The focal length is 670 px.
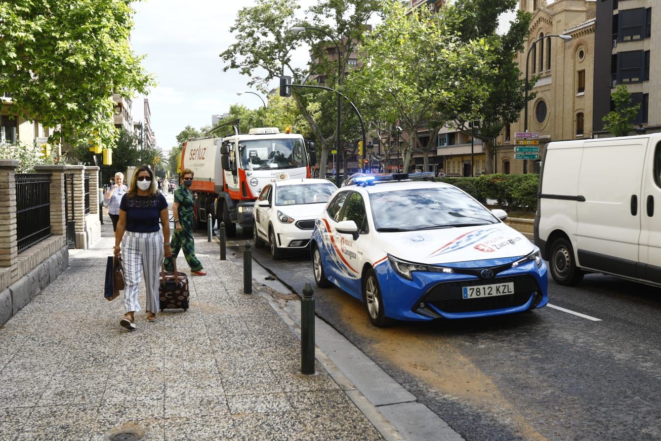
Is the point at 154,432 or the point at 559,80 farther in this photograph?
the point at 559,80

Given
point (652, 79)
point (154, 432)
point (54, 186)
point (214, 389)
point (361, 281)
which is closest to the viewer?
point (154, 432)

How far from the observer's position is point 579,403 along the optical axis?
4.80 m

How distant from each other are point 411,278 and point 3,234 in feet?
15.8

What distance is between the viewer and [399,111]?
116ft

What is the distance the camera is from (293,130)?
66603mm

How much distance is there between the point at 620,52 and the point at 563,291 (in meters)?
39.8

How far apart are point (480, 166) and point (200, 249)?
57232 mm

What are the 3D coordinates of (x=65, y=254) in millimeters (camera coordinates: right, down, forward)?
(-4873, 622, 12235)

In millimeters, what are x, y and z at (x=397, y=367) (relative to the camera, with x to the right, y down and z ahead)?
(584, 1283, 5872)

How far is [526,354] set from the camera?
6121 millimetres

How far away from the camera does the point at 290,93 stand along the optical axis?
157ft

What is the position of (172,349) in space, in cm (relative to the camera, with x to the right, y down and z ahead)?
(-150, 122, 634)

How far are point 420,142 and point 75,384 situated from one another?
76344mm

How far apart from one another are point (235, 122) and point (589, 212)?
15828mm

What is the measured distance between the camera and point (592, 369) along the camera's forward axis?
561 cm

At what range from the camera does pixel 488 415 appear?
4672 millimetres

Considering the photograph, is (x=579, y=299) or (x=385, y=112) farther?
(x=385, y=112)

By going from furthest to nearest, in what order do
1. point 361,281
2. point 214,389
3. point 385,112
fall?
point 385,112, point 361,281, point 214,389

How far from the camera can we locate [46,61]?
61.1 feet

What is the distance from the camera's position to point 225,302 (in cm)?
883

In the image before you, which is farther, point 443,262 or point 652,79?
point 652,79

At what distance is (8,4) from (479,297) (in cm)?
1673
